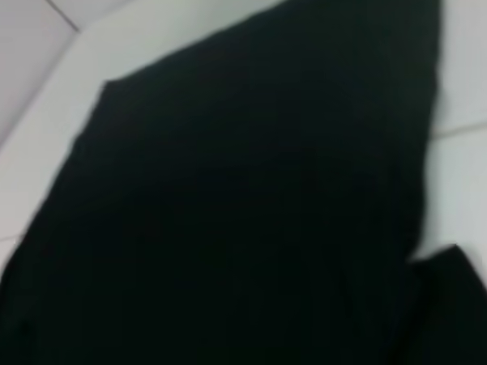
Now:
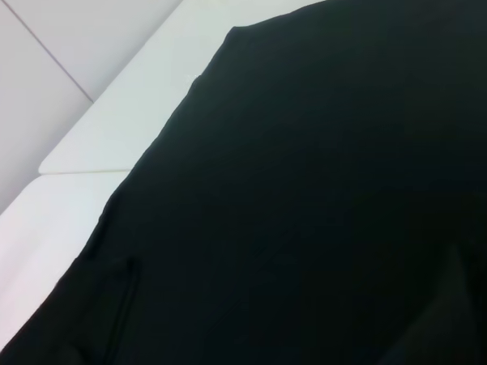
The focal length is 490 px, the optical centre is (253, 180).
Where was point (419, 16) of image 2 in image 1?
[250, 59]
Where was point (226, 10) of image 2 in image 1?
[99, 64]
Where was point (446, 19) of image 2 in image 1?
[269, 60]
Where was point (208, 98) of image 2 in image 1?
[87, 153]
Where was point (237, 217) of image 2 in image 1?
[115, 263]
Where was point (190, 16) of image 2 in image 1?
[68, 73]
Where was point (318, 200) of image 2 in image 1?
[179, 235]
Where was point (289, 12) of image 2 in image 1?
[152, 62]
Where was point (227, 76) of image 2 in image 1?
[102, 130]
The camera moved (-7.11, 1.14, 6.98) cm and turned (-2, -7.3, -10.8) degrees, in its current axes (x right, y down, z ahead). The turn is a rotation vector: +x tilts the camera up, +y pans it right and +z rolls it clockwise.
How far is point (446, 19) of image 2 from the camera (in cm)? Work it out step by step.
In image 1: (269, 60)
Lens distortion: small
Without the rotation = (269, 60) rotated by (2, 7.3, 10.8) degrees = (357, 51)
Disparity in x = 357 - 446 = -89 px
Pixels from centre = 357 - 253 = 104 px
Depth = (focal length * move right - pixels from centre * move ahead) / disparity = (490 * (-7.11) - 104 * 6.98) / (-89) = (-3483.9 - 725.92) / (-89) = -4209.82 / (-89) = 47.3 cm
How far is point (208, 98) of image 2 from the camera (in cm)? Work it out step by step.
In image 1: (87, 153)
Lens distortion: small
Without the rotation = (87, 153) rotated by (2, 7.3, 10.8) degrees = (163, 113)
Disparity in x = 163 - 208 = -45 px
Pixels from centre = 163 - 253 = -90 px
Depth = (focal length * move right - pixels from centre * move ahead) / disparity = (490 * (-7.11) - (-90) * 6.98) / (-45) = (-3483.9 - (-628.2)) / (-45) = -2855.7 / (-45) = 63.5 cm
